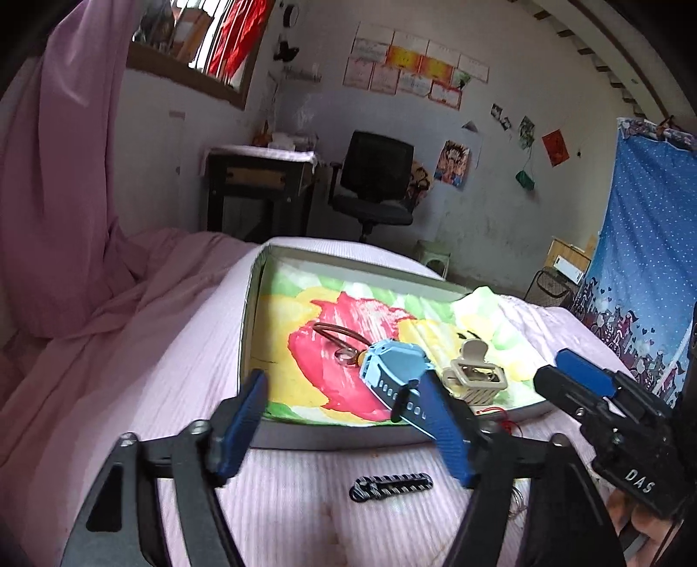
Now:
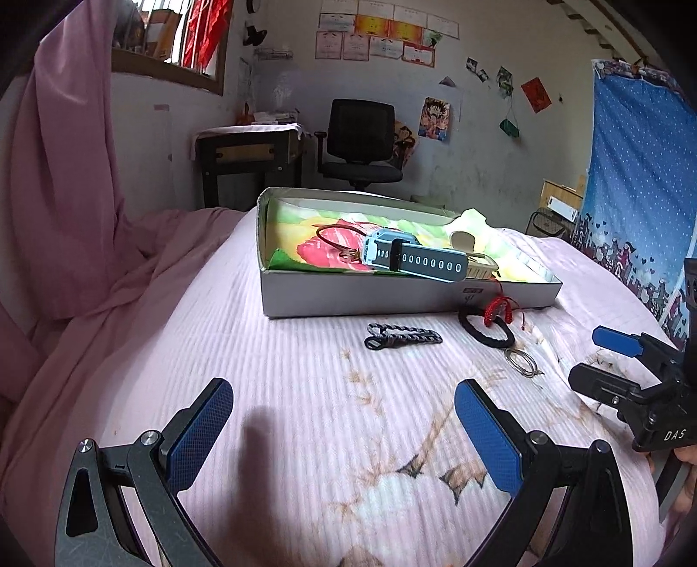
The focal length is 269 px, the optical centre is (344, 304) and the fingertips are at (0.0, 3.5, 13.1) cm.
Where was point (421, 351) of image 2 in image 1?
[408, 502]
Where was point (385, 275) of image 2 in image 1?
[383, 426]
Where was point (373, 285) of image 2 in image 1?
[368, 432]
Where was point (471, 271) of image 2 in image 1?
[478, 392]
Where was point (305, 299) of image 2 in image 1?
[289, 438]
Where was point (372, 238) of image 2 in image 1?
[376, 357]
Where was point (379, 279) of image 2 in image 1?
[376, 428]
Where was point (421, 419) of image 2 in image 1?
out of view
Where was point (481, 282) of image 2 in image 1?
[487, 416]
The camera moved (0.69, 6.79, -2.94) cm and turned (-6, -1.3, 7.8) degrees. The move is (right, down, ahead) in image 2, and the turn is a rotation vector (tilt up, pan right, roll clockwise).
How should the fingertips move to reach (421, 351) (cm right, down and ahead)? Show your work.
Match in image 1: (408, 502)
Lens distortion: too large to triangulate
Depth: about 16.2 cm
Right of the camera: about 4.8 cm
Down from the camera: about 2.9 cm
Offset = (right, down, depth) - fingertips = (4.8, 2.9, 16.2) - (0.0, 3.5, 13.1) = (4.8, -0.6, 3.1) cm
Is that point where the fingertips would close? no
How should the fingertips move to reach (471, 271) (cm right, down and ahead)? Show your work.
Match in image 1: (478, 392)
Lens distortion: too large to triangulate
Depth: about 23.1 cm
Right of the camera: about 12.0 cm
Down from the camera: about -3.1 cm
Offset = (right, down, depth) - fingertips = (12.0, -3.1, 23.1) - (0.0, 3.5, 13.1) = (12.0, -6.6, 10.0) cm
Is that point where the fingertips would close? no
